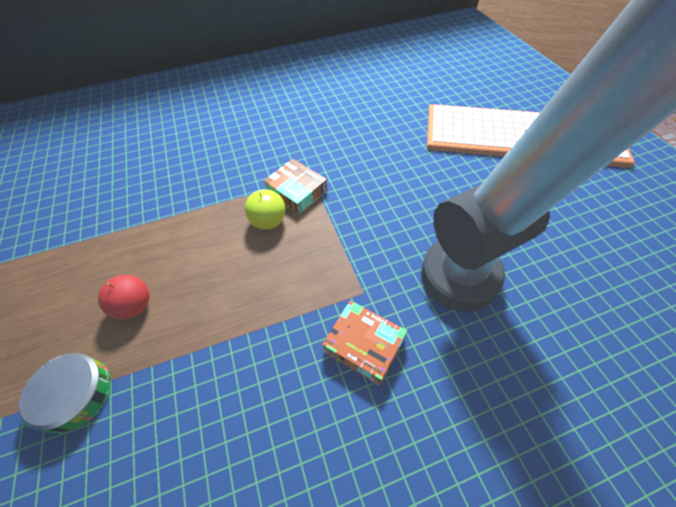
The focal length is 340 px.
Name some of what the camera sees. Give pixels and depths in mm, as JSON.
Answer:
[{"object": "can", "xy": [64, 394], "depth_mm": 390}, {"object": "box", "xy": [364, 342], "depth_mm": 421}]

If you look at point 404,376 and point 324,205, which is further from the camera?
point 324,205

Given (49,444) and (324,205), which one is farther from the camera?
(324,205)

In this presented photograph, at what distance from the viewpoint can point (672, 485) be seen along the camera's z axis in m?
0.356

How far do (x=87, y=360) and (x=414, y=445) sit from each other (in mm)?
396

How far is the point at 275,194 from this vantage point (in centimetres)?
53.2

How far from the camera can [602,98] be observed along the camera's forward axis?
0.680 ft

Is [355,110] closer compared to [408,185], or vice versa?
[408,185]

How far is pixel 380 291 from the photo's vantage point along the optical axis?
0.491m

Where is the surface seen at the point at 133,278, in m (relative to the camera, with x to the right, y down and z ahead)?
(-0.275, 0.033, 0.462)

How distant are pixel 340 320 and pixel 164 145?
1.724 feet

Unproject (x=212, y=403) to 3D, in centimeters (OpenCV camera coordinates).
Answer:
(-15.1, 18.0, 41.4)

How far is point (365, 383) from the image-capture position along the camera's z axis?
421 mm

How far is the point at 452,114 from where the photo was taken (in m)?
0.694

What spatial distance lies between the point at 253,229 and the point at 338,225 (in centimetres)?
13.8

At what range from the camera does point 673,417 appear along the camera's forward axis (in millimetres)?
391

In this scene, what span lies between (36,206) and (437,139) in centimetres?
73.0

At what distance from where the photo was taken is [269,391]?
41.9cm
